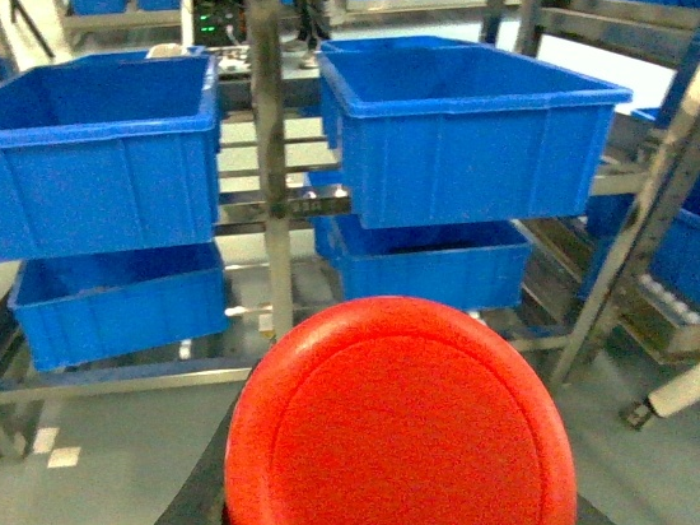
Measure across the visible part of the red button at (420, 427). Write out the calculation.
Physical span ≈ 4.3 cm
Endpoints: (229, 427), (564, 427)
Apparent span = 564 − 229 = 335 px
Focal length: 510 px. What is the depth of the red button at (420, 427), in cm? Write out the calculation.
Depth = focal length × physical span ÷ apparent span = 510 × 4.3 ÷ 335 = 6.5 cm
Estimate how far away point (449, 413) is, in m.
0.064
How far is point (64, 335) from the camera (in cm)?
104.3
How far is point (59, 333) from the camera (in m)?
1.035
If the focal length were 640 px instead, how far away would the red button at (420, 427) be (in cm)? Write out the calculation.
Depth = focal length × physical span ÷ apparent span = 640 × 4.3 ÷ 335 = 8.2 cm
